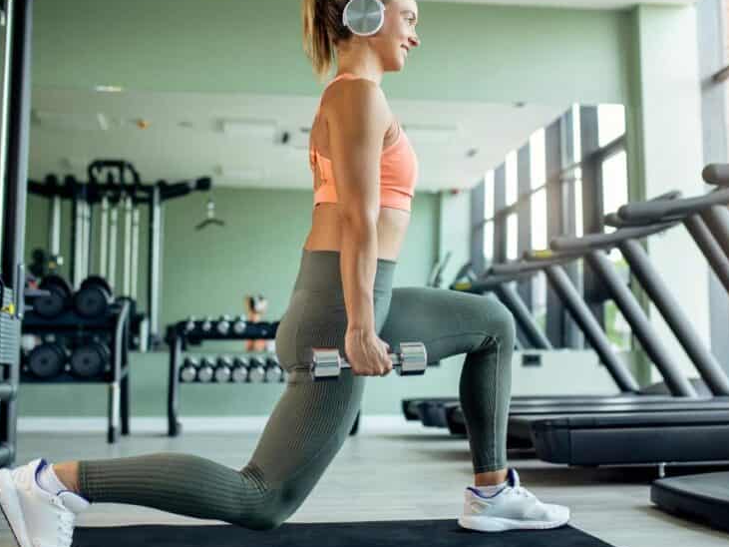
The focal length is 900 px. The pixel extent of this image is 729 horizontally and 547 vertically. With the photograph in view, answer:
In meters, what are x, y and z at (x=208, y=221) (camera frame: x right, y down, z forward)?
(-1.11, -0.37, 6.42)

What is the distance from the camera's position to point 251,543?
1969 millimetres

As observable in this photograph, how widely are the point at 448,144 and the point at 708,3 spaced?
2.11m

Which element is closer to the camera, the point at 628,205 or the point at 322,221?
the point at 322,221

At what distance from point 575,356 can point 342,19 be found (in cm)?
500

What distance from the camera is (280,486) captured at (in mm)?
1629

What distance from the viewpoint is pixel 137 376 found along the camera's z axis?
6.20 meters

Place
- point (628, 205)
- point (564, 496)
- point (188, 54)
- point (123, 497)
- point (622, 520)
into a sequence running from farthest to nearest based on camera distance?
point (188, 54) → point (628, 205) → point (564, 496) → point (622, 520) → point (123, 497)

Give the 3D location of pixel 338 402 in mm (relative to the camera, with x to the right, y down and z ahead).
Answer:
(-48, 238, 1655)

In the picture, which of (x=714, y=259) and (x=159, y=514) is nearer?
(x=159, y=514)

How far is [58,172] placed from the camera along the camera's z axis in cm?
630

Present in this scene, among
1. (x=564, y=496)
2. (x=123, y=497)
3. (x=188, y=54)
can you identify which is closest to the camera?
(x=123, y=497)

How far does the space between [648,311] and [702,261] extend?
1.65 feet

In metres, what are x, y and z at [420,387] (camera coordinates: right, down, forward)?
(0.40, 0.82, 6.47)

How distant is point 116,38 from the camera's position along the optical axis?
5983 millimetres

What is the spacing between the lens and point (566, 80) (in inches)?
253

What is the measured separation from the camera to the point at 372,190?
5.32ft

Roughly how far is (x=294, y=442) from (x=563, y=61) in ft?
17.5

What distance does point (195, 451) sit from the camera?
4.53 meters

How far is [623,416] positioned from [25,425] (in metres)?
4.44

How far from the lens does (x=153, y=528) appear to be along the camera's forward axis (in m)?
2.21

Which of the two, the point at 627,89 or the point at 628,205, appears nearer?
the point at 628,205

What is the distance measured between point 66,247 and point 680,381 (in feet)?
13.9
